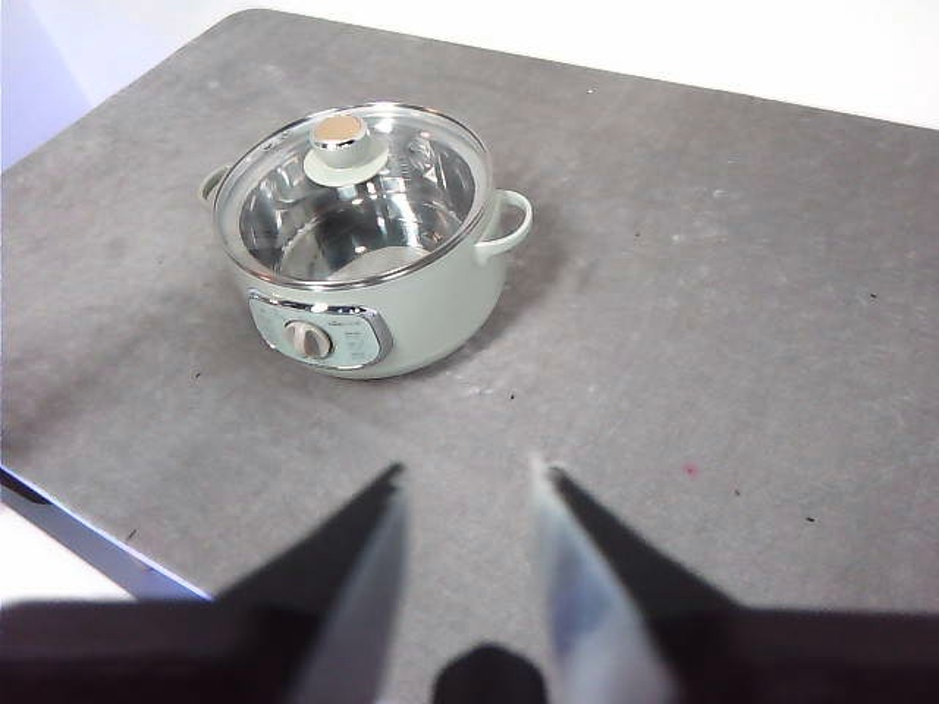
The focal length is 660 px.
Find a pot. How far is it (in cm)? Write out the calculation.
Position in the image: (426, 314)
Edges: (329, 111), (433, 363)
Span in pixels = sqrt((433 - 329)^2 + (363 - 111)^2) = 273 px
True span ≈ 21.9 cm
Distance from the camera = focal length * true span / span in pixels = 660 * 21.9 / 273 = 52.9 cm
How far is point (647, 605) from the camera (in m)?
0.080
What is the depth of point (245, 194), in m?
0.584
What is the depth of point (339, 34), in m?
0.984
